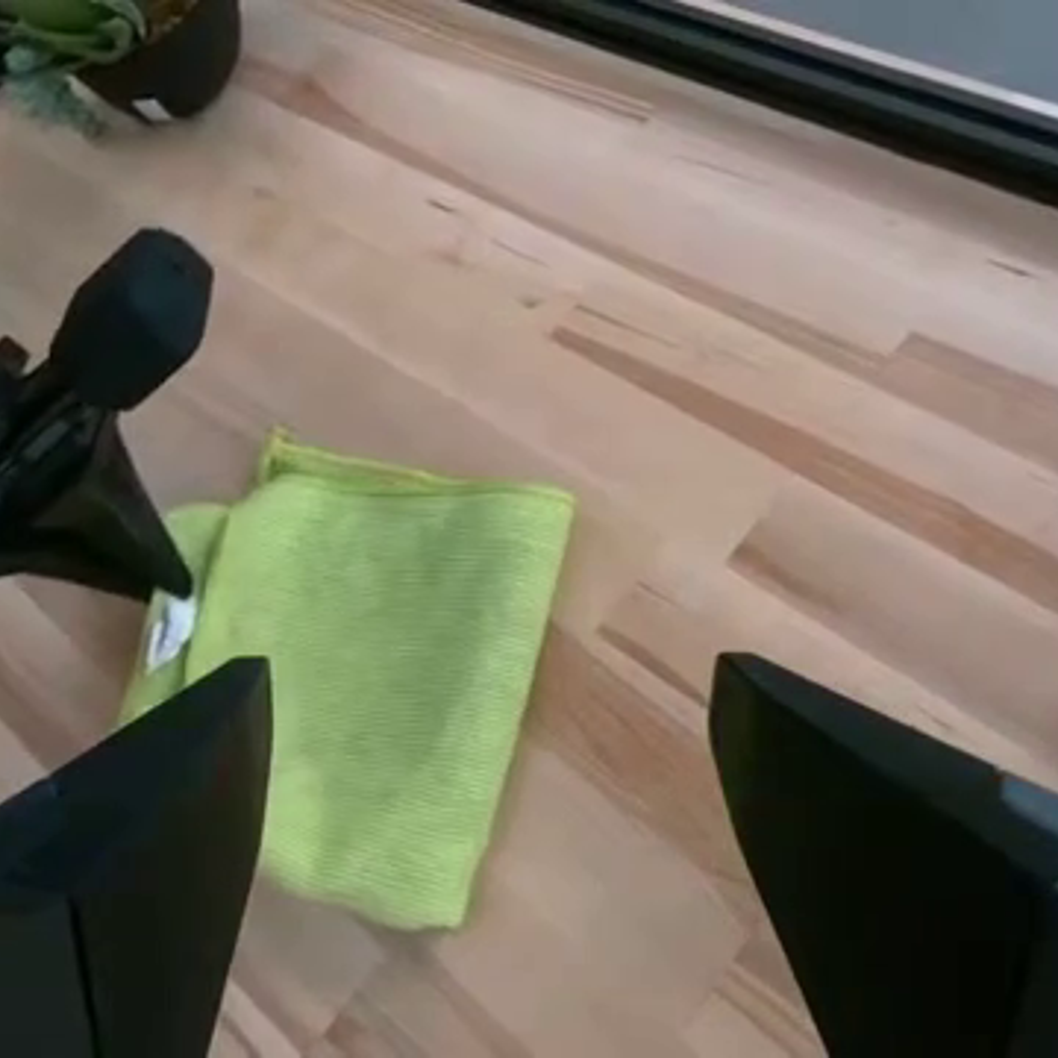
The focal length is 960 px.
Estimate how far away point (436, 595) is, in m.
0.36
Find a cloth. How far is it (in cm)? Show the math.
Pixel: (377, 568)
Opposite edges: (282, 883), (383, 466)
Size in the image = √((383 - 282)² + (883 - 466)²) = 429 px
True size ≈ 16.4 cm
Distance from the camera = focal length × true size / size in the image = 960 × 16.4 / 429 = 36.7 cm
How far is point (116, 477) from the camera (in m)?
0.33
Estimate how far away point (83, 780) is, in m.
0.07
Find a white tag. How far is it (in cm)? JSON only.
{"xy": [174, 621], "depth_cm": 38.0}
